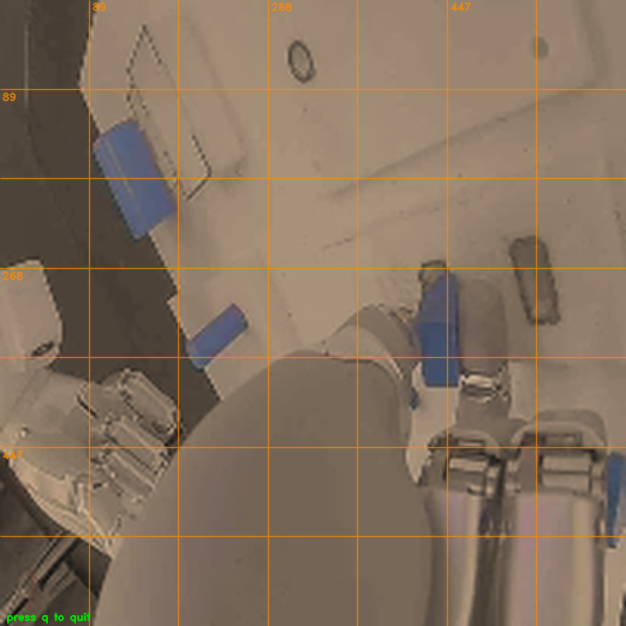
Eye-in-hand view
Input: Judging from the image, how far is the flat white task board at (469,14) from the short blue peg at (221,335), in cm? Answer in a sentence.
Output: The real-world distance between the flat white task board at (469,14) and the short blue peg at (221,335) is approximately 20.0 centimetres.
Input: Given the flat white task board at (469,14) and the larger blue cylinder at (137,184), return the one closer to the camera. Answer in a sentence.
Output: Looking at the flat white task board at (469,14) and the larger blue cylinder at (137,184), what sits nearer the lens is the flat white task board.
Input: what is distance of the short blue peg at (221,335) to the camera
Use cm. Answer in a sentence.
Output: In this image, the depth of the short blue peg at (221,335) is roughly 25.9 centimetres.
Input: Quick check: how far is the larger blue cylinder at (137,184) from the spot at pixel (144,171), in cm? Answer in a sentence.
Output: The direct distance between the larger blue cylinder at (137,184) and the spot at pixel (144,171) works out to 0.8 centimetres.
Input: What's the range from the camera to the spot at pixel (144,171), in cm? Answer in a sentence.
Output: The spot at pixel (144,171) lies at roughly 27.3 centimetres from the camera.
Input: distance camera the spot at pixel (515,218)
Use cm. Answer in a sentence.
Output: Along the camera's viewing axis, the spot at pixel (515,218) is 11.6 centimetres out.
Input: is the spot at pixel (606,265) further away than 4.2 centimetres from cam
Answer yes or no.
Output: Yes.
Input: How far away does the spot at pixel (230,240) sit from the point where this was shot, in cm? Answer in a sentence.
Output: Along the camera's viewing axis, the spot at pixel (230,240) is 25.9 centimetres out.
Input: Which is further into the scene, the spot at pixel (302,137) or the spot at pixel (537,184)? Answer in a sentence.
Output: In this photo, of the spot at pixel (302,137) and the spot at pixel (537,184), the more distant one is the spot at pixel (302,137).
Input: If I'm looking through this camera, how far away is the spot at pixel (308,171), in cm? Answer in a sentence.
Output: Along the camera's viewing axis, the spot at pixel (308,171) is 18.0 centimetres out.
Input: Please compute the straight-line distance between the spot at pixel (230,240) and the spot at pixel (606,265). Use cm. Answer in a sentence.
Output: distance from the spot at pixel (230,240) to the spot at pixel (606,265) is roughly 20.7 centimetres
